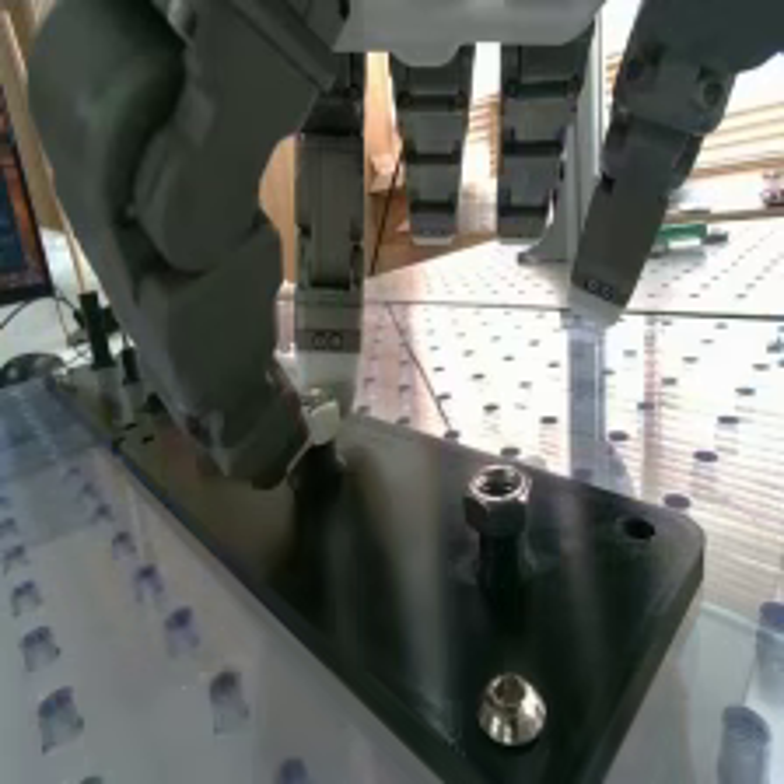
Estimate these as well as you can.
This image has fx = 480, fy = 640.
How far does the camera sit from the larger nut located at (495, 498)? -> 9.0 cm
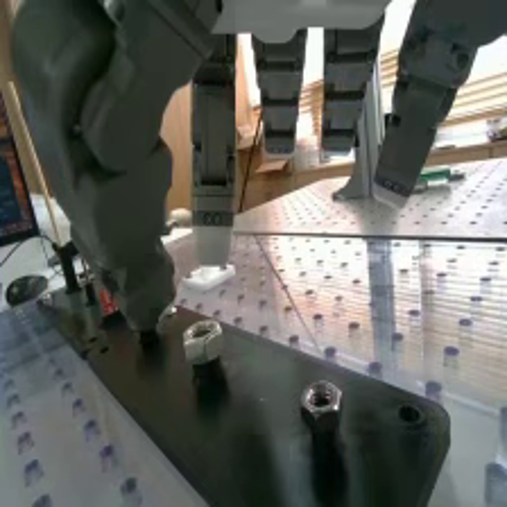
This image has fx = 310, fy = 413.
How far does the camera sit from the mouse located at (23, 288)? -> 63.8 cm
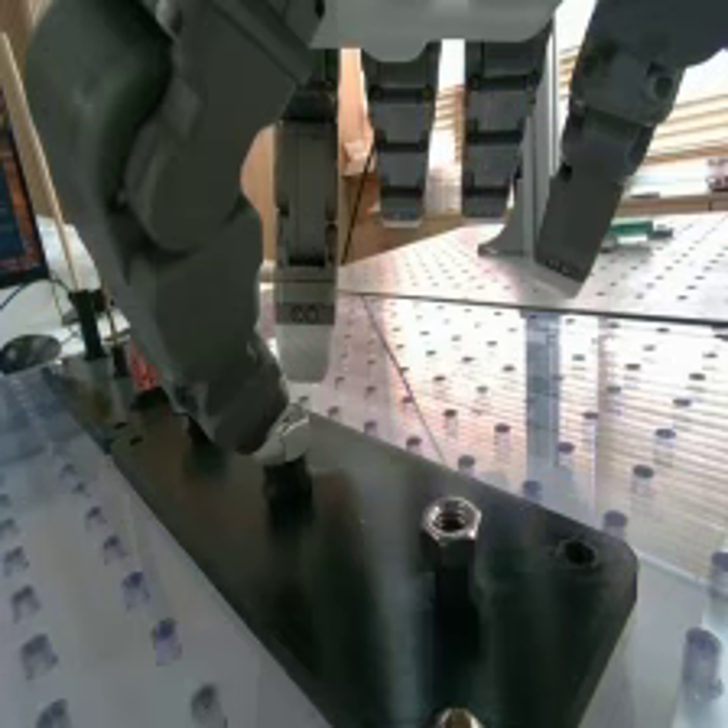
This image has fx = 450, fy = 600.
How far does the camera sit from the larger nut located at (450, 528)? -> 10.1 cm
